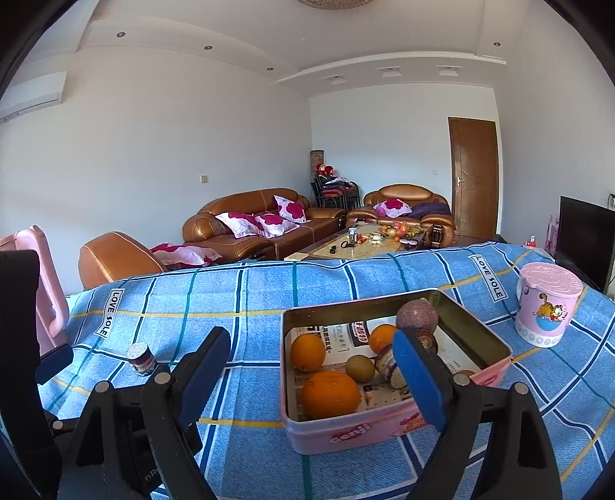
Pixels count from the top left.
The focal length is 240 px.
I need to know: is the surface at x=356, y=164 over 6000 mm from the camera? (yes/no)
No.
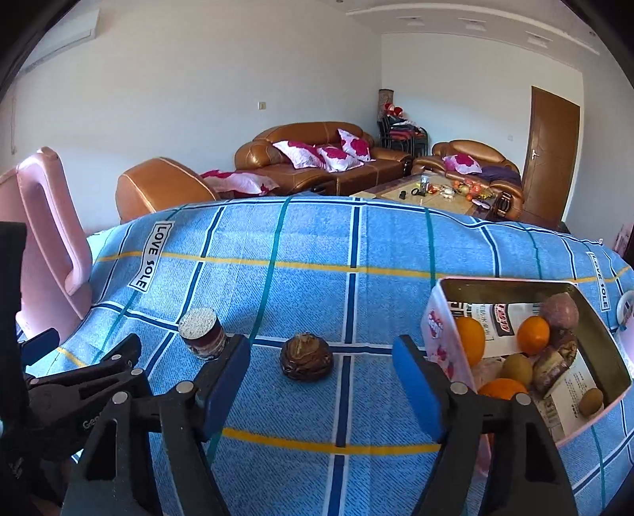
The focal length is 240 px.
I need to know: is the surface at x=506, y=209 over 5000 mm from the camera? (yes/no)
No.
